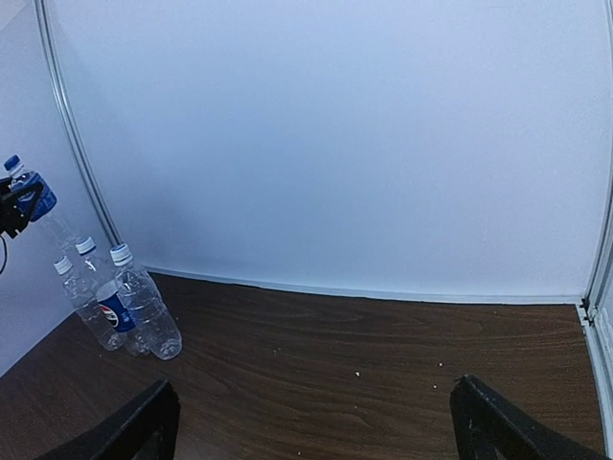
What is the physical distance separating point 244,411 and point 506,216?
0.46 meters

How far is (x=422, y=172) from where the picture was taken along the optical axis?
0.45 m

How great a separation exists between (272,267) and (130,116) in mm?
469

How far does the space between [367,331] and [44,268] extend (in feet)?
2.76

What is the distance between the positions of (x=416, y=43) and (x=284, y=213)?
357mm

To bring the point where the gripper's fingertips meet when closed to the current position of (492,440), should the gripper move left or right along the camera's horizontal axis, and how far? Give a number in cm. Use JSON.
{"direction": "right", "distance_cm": 4.7}

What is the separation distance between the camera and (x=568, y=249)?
395 mm

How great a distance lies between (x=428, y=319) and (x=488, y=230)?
0.17 m

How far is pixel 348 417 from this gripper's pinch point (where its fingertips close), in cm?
31.5

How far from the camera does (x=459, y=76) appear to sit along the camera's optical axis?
360mm

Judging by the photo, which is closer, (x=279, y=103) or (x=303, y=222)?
(x=279, y=103)

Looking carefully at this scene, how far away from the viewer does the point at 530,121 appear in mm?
346

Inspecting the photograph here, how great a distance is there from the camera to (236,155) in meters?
0.56

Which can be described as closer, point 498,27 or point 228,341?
point 498,27

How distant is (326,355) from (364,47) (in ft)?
1.44

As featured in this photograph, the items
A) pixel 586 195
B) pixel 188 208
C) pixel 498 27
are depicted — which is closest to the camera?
pixel 498 27

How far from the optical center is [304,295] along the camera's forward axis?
0.60 m

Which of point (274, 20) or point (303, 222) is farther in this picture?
point (303, 222)

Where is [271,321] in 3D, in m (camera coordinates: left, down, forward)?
(0.069, 0.163, 0.550)

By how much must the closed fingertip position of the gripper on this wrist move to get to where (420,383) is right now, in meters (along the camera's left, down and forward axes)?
(-0.139, 0.145, 0.276)

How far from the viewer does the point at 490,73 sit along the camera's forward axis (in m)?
0.34

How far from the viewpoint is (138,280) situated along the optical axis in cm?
44.3

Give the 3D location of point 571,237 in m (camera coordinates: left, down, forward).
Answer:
(-0.396, 0.014, 0.385)

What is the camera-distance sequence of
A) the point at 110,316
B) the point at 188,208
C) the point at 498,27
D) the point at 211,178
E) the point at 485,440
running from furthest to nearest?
the point at 188,208 > the point at 211,178 > the point at 110,316 > the point at 498,27 > the point at 485,440

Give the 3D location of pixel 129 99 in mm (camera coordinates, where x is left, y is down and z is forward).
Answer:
(402, -286, 606)

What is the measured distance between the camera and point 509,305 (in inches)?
17.39

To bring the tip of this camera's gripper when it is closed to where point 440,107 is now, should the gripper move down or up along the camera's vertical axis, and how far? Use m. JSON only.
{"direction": "up", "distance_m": 0.215}
